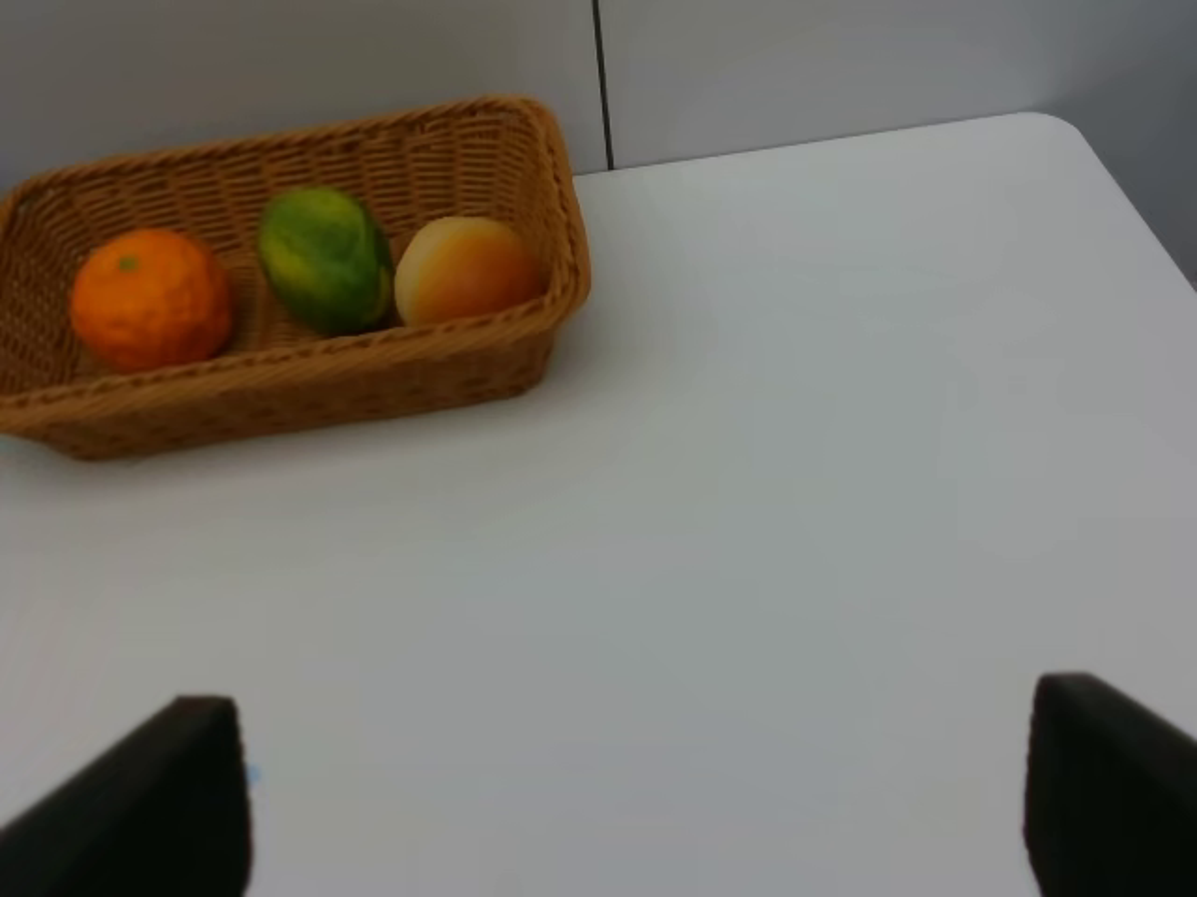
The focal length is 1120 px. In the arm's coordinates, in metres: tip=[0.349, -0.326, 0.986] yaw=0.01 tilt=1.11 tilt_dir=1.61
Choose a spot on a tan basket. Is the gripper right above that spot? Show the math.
Tan basket: at (300, 382)
Where the gripper would land: below the picture
Offset right in the picture ≈ -0.148 m
Offset up in the picture ≈ 0.296 m
Picture right, in the arm's axes = (cos(yaw), sin(yaw)) = (cos(0.01), sin(0.01)) = (1.000, 0.010)
Picture up, in the arm's axes = (-sin(yaw), cos(yaw)) = (-0.010, 1.000)
Move = offset right × picture right + offset up × picture up = -0.148 × (1.000, 0.010) + 0.296 × (-0.010, 1.000) = (-0.151, 0.295) m
Goal = tip + move = (0.349, -0.326) + (-0.151, 0.295) = (0.198, -0.031) m
Distance to move = √((-0.151)² + 0.295²) = 0.331 m
Lined up (within 0.02 m)? 0.331 ≥ 0.02, so no
